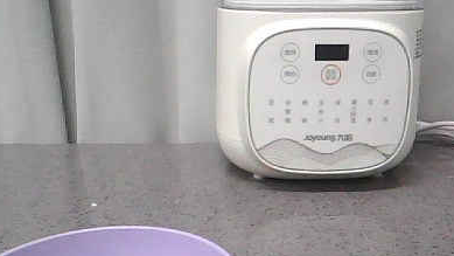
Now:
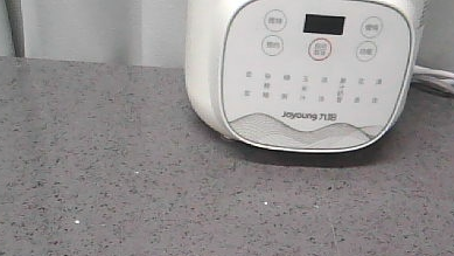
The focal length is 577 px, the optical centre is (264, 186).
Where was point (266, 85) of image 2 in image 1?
[287, 111]
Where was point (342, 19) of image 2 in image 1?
[346, 46]
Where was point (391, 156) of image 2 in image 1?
[409, 182]
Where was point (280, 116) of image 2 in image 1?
[302, 139]
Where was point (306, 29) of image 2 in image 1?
[317, 58]
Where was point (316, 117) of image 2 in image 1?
[335, 138]
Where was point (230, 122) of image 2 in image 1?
[258, 149]
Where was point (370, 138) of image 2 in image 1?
[386, 157]
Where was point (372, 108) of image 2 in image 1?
[384, 127]
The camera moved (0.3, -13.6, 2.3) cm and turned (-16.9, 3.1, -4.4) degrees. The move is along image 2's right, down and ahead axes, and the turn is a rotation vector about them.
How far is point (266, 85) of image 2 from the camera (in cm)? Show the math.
In image 1: (287, 111)
Lens distortion: small
Without the rotation = (287, 111) rotated by (16.9, -3.1, 4.4) degrees = (269, -73)
Parallax in y = -73 - 85 = -158 px
Pixels from centre = -73 - 186 = -259 px
Depth = (focal length * move down - pixels from centre * move ahead) / parallax = (577 * (-13.6) - (-259) * 2.3) / (-158) = (-7847.2 - (-595.7)) / (-158) = -7251.5 / (-158) = 45.9 cm
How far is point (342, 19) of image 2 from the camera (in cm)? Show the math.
In image 1: (346, 46)
Lens distortion: small
Without the rotation = (346, 46) rotated by (16.9, -3.1, 4.4) degrees = (341, -146)
Parallax in y = -146 - 19 = -165 px
Pixels from centre = -146 - 186 = -332 px
Depth = (focal length * move down - pixels from centre * move ahead) / parallax = (577 * (-13.6) - (-332) * 2.3) / (-165) = (-7847.2 - (-763.6)) / (-165) = -7083.6 / (-165) = 42.9 cm
